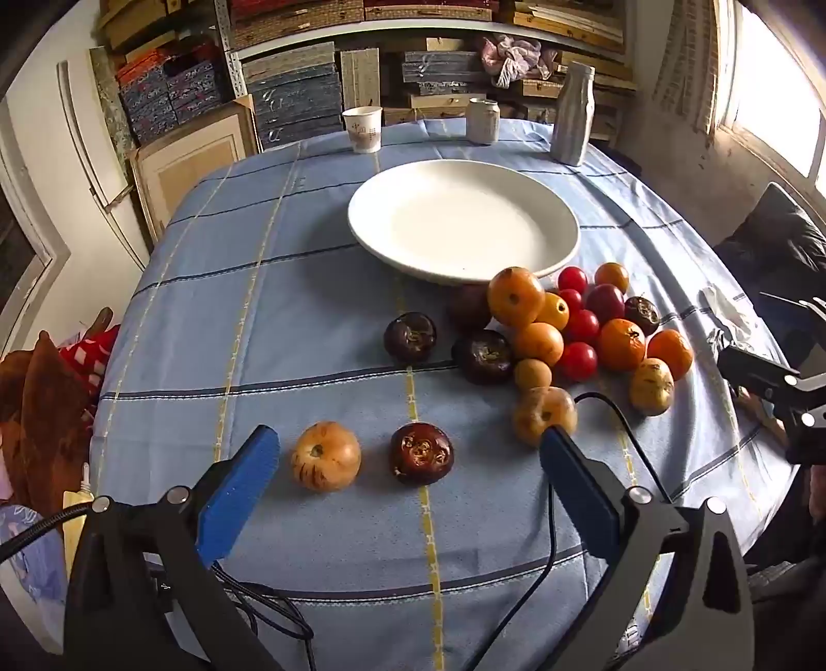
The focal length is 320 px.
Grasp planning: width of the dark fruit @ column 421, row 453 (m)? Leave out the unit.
0.040
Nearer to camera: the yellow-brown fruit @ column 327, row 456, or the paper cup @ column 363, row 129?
yellow-brown fruit
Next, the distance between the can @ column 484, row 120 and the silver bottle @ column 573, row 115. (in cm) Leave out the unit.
17.0
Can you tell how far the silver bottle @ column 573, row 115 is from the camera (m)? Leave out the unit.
0.402
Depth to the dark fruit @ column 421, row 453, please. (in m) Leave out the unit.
0.187
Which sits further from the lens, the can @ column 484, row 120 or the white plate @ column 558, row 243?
can
